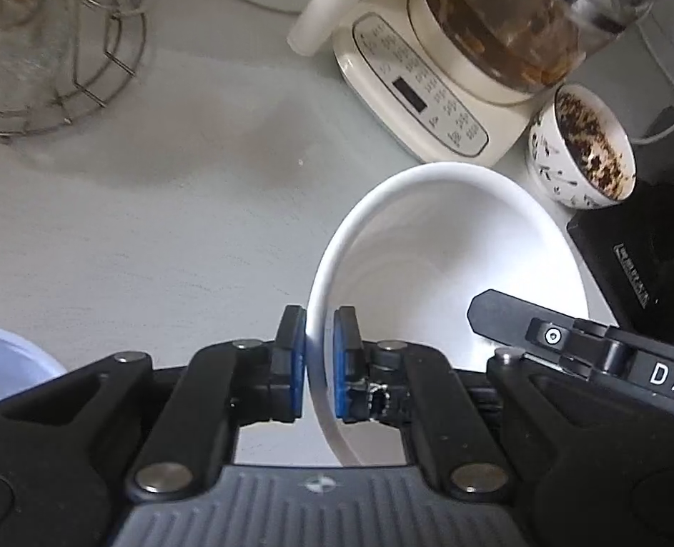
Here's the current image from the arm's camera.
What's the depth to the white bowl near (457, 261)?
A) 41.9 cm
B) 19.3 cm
B

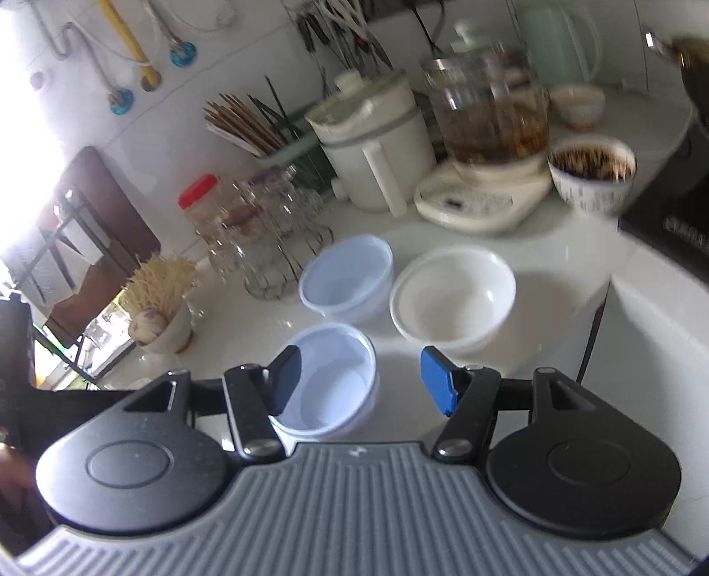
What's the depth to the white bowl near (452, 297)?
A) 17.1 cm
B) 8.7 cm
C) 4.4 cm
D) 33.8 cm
D

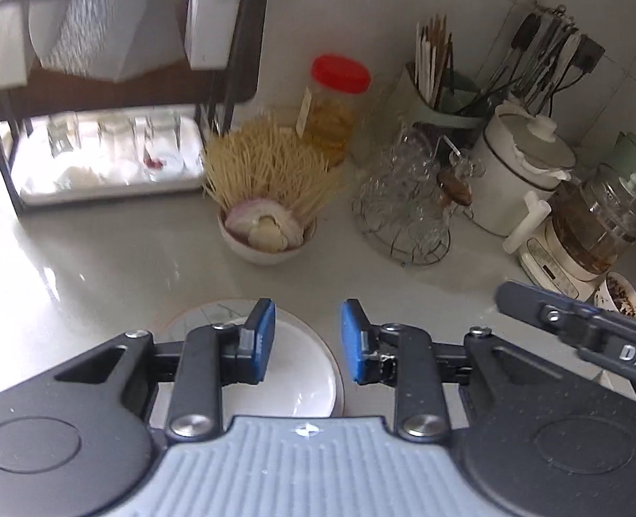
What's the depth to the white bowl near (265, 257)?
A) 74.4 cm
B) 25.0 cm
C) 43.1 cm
C

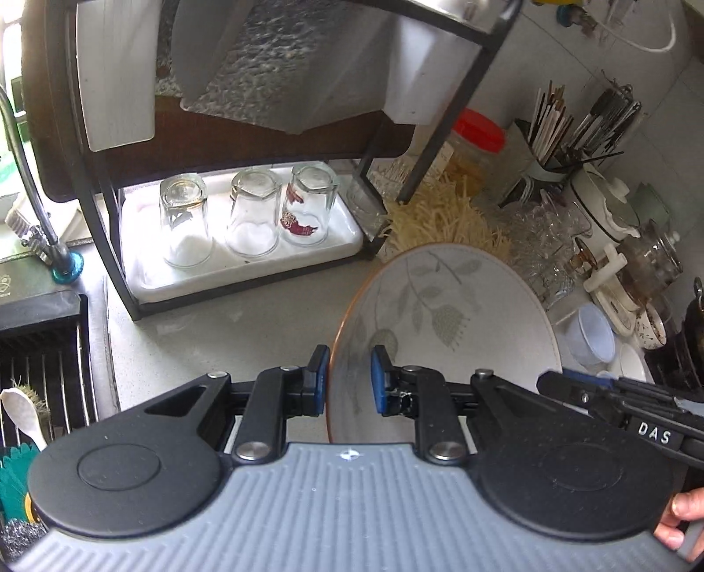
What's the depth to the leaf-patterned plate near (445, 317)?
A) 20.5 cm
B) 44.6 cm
A

